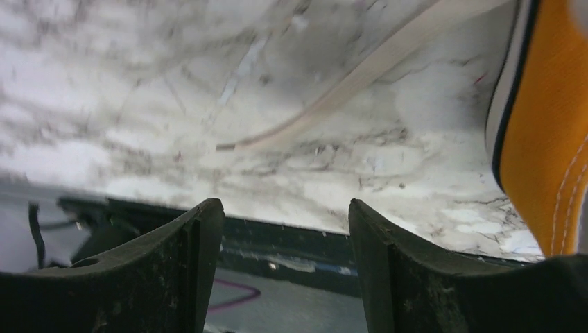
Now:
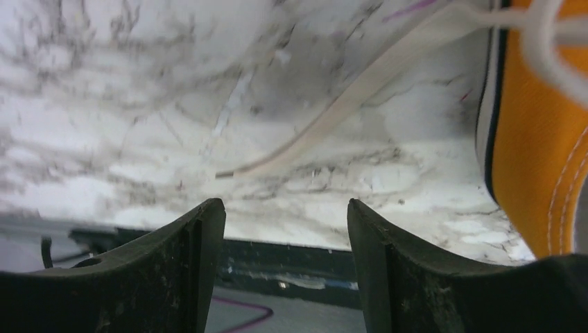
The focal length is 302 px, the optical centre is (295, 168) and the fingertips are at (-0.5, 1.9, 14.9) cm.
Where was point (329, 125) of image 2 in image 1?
[339, 101]
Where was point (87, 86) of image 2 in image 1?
[90, 42]
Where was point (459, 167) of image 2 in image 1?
[464, 153]
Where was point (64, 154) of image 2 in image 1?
[59, 115]
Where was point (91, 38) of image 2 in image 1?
out of view
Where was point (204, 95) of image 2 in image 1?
[214, 60]
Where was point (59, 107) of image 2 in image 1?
[58, 63]
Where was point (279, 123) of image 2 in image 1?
[288, 95]
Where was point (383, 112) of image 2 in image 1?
[396, 89]
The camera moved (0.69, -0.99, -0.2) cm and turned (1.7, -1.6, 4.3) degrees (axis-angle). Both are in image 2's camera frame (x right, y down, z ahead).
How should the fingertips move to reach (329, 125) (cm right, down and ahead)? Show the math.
Same point in image 1: (339, 101)
Lens distortion: small
With the camera's turn undone = (339, 101) rotated by (-1.7, 1.6, -4.3) degrees = (343, 107)
Parallax in y = 107 - 125 = -18 px
Pixels from centre = 107 - 168 = -61 px
Depth = (focal length * move down - pixels from centre * move ahead) / parallax = (302 * (-0.99) - (-61) * (-0.2)) / (-18) = (-298.98 - 12.2) / (-18) = -311.18 / (-18) = 17.3 cm
Right of the camera = (x - centre x) * depth / focal length = (329 - 295) * 17.3 / 302 = 1.9 cm
Down from the camera = (y - centre y) * depth / focal length = (125 - 168) * 17.3 / 302 = -2.5 cm
From the fingertips = (right, down, depth) - fingertips = (1.9, -2.5, 17.3) - (-0.5, 1.9, 14.9) = (2.4, -4.4, 2.4) cm
Between the fingers? no
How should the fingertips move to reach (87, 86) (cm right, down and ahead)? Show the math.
Same point in image 1: (90, 42)
Lens distortion: small
With the camera's turn undone = (90, 42) rotated by (-1.7, 1.6, -4.3) degrees = (96, 69)
Parallax in y = 69 - 86 = -17 px
Pixels from centre = 69 - 168 = -99 px
Depth = (focal length * move down - pixels from centre * move ahead) / parallax = (302 * (-0.99) - (-99) * (-0.2)) / (-17) = (-298.98 - 19.8) / (-17) = -318.78 / (-17) = 18.8 cm
Right of the camera ~ -13.1 cm
Down from the camera ~ -5.2 cm
From the fingertips = (right, down, depth) - fingertips = (-13.1, -5.2, 18.8) - (-0.5, 1.9, 14.9) = (-12.6, -7.1, 3.9) cm
Between the fingers? no
